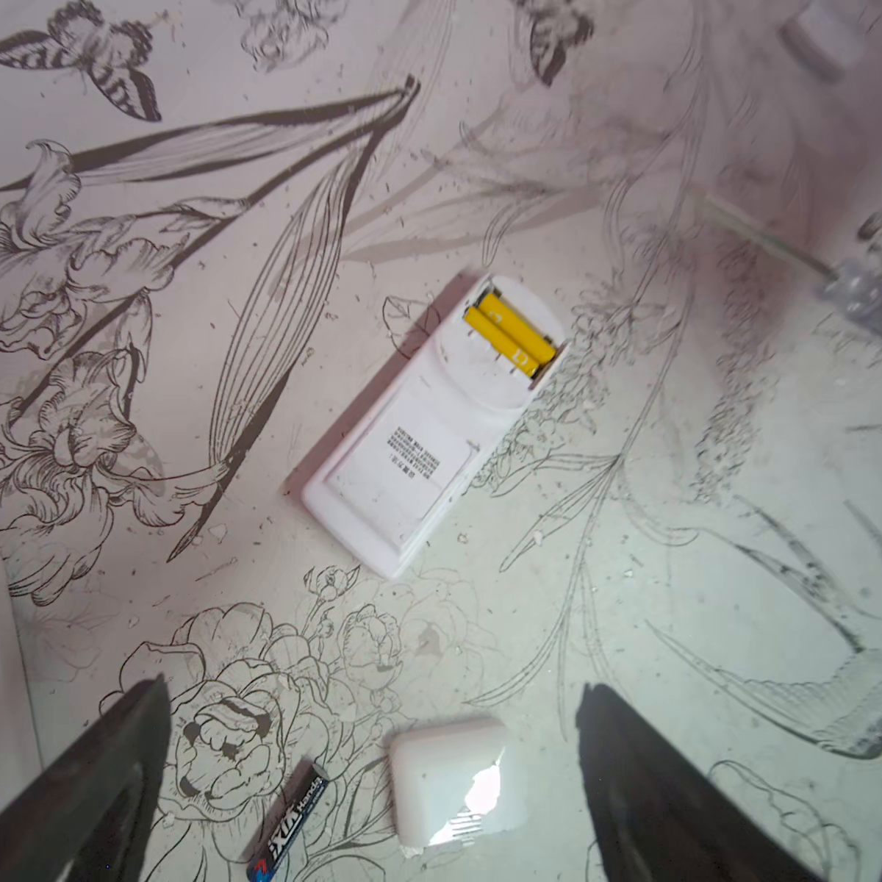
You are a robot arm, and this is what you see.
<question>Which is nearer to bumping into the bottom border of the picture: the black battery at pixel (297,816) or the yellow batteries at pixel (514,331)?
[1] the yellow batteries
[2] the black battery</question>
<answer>[2] the black battery</answer>
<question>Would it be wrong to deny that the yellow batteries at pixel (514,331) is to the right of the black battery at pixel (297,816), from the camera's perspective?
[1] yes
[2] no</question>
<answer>[1] yes</answer>
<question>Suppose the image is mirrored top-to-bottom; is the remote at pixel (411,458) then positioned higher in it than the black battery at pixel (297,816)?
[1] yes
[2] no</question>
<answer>[2] no</answer>
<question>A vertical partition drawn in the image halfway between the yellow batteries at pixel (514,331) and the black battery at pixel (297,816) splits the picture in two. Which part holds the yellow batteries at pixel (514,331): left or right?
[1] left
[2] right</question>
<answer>[2] right</answer>
